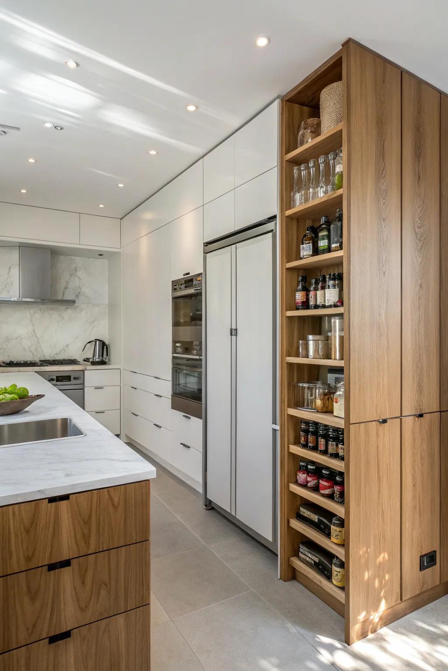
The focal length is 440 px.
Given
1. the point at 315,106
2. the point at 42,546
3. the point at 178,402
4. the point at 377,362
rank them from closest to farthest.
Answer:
the point at 42,546
the point at 377,362
the point at 315,106
the point at 178,402

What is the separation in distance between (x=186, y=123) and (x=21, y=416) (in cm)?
195

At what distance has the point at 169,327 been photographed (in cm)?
379

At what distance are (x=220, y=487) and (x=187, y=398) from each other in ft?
2.52

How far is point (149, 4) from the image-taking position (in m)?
1.70

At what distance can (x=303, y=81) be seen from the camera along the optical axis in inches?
86.6

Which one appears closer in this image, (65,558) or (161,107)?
(65,558)

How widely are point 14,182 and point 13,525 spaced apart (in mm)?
3429

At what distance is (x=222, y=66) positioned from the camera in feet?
6.94

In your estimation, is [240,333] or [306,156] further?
[240,333]

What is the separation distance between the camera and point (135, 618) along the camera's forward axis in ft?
4.47

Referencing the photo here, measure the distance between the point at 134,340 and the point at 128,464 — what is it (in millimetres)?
3293

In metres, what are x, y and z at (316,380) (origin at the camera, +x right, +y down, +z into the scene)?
(0.51, 0.25, 2.42)

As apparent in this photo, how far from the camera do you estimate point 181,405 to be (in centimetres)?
354

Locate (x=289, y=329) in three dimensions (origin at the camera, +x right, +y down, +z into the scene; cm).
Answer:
(35, -3, 233)

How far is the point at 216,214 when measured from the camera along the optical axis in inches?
118

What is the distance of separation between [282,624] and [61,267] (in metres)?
4.51

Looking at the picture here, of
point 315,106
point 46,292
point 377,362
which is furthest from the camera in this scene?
point 46,292

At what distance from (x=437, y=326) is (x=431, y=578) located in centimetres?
123

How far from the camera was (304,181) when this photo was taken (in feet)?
7.47

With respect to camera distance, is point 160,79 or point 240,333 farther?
point 240,333

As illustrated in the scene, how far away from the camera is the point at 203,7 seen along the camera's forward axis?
5.63 feet

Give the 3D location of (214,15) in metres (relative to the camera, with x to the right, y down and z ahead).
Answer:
(-0.04, -1.28, 1.76)
